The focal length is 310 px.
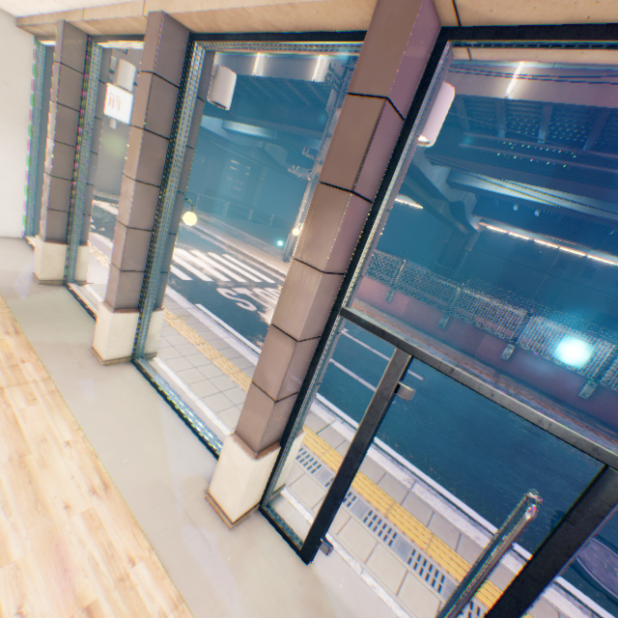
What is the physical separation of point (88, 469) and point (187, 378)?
6.05 ft

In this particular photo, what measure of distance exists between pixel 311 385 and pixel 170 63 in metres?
3.77

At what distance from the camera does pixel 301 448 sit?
415 cm

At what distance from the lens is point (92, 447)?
3.18 m

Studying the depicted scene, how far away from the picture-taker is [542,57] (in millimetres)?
1917

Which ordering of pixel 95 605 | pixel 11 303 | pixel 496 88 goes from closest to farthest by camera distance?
pixel 95 605 → pixel 11 303 → pixel 496 88

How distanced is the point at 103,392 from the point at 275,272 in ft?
33.8

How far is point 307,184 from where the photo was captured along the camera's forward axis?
581 inches

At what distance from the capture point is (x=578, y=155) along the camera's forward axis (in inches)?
533

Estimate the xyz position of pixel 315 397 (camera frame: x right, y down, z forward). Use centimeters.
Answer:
(12, 166, 580)

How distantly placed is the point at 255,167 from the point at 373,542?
216 ft

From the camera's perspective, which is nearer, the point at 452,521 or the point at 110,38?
the point at 452,521

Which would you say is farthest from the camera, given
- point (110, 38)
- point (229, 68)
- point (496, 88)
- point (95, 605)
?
point (229, 68)

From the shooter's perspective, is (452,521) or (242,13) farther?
(452,521)

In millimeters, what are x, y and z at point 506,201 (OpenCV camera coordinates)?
(13450, -7334, 21047)

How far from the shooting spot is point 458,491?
4.73 metres

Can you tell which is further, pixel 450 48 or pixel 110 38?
pixel 110 38

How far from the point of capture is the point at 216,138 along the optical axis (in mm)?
36594

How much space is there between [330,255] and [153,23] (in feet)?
11.1

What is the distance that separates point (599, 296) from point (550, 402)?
146 ft

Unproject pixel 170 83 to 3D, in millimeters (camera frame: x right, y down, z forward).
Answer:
(-1568, -2551, 3496)

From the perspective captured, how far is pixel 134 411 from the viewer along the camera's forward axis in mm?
3777

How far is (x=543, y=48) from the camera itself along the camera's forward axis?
1.71 meters
